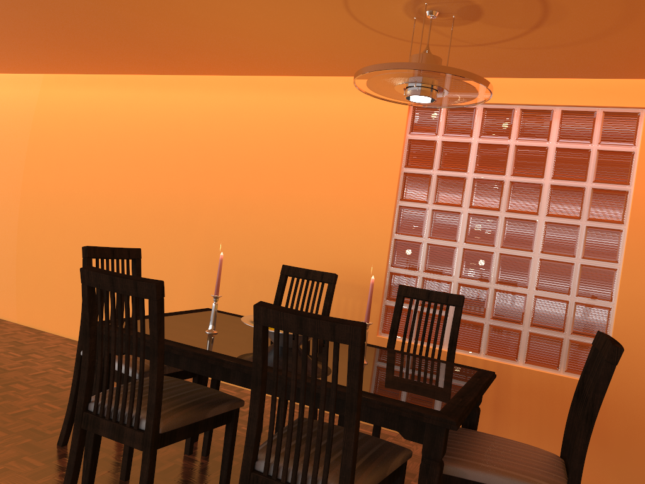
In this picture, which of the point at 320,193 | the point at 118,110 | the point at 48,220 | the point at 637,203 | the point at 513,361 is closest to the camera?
the point at 637,203

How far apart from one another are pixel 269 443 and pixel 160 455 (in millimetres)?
1087

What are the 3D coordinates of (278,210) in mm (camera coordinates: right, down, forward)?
(-253, -180, 3223)

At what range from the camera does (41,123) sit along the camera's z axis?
13.4ft

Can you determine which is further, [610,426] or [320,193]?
[320,193]

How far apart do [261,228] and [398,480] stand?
1.93 m

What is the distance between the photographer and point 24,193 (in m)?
4.13

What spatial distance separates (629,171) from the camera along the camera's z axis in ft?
8.19

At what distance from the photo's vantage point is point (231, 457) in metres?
1.84

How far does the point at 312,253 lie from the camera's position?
3124mm

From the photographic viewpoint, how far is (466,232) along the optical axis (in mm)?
2786

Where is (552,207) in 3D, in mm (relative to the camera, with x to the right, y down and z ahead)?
(1080, -164, 2628)

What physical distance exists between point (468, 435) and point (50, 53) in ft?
9.02

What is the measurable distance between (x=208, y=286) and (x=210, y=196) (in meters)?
0.55

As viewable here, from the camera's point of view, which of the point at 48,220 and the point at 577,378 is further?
the point at 48,220

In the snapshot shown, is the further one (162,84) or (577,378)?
(162,84)

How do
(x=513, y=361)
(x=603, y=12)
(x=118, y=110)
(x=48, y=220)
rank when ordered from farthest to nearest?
(x=48, y=220)
(x=118, y=110)
(x=513, y=361)
(x=603, y=12)

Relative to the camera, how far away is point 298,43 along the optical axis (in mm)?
2235

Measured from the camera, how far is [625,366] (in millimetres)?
2463

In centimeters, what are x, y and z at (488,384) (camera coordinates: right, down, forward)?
(54, 46, 181)

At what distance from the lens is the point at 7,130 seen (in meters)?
4.23

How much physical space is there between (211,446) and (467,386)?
4.06ft

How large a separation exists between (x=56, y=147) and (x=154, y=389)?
3.08 m
